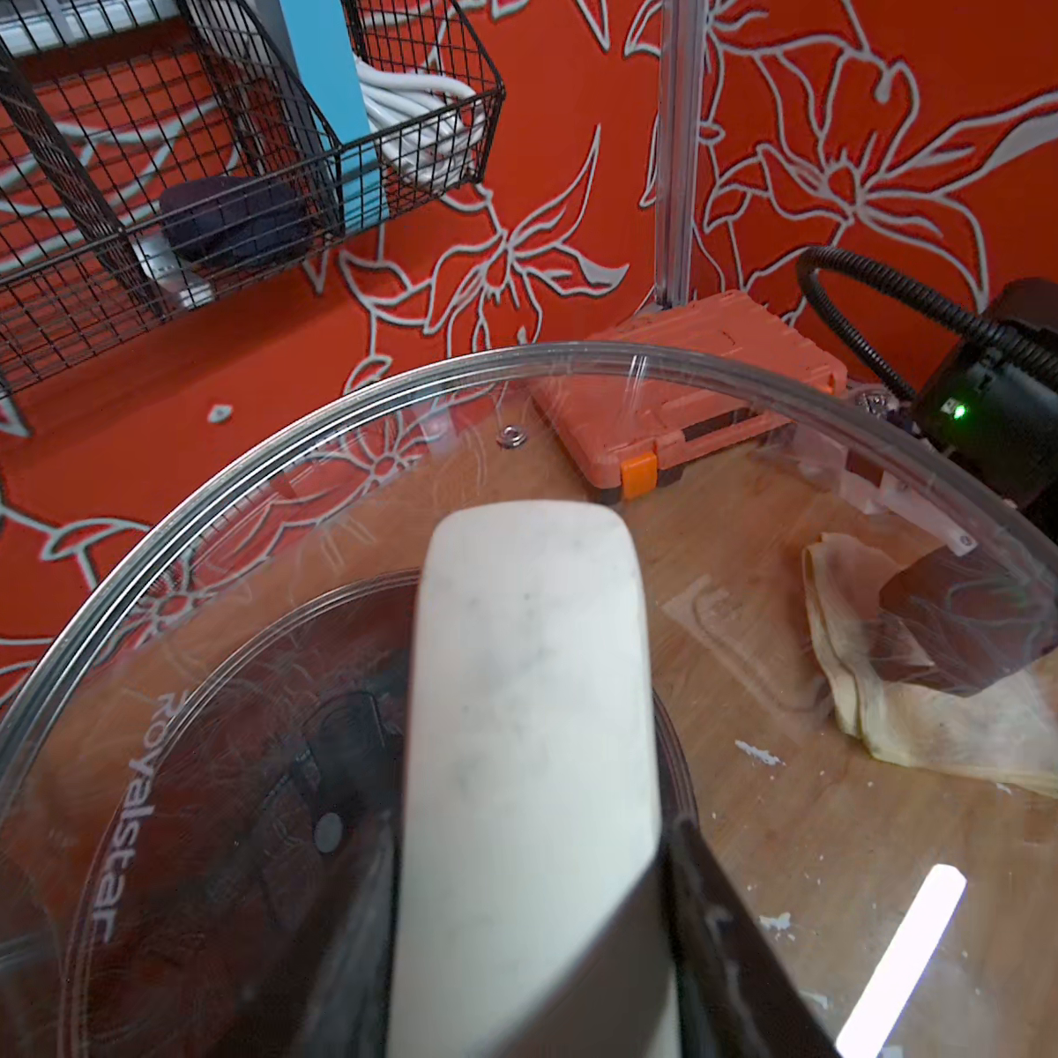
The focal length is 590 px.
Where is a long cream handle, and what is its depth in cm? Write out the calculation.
Pixel: (531, 688)
Edge pixels: (404, 778), (657, 778)
Size in pixels = 657 − 404 = 253 px
Actual size ≈ 3.7 cm
Distance from the camera = focal length × actual size ÷ size in pixels = 590 × 3.7 ÷ 253 = 8.6 cm
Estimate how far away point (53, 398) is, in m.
0.42
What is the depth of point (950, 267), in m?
0.58
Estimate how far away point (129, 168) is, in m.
0.39
